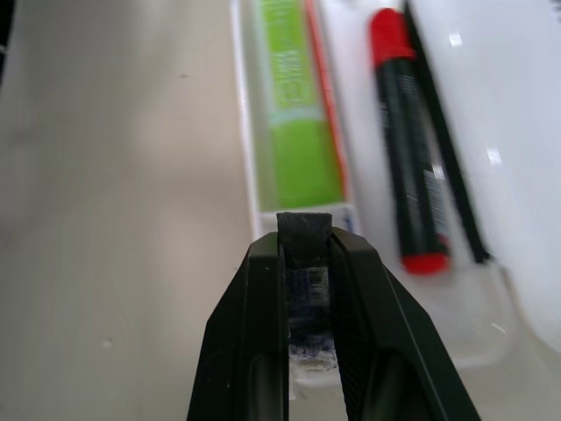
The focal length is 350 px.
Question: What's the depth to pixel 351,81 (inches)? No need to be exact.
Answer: 7

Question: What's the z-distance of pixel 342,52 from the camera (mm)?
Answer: 178

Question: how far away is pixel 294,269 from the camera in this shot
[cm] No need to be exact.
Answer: 9

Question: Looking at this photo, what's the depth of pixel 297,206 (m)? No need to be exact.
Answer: 0.14

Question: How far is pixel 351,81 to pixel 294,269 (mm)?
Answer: 121

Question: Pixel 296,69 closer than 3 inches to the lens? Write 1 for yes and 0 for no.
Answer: 0

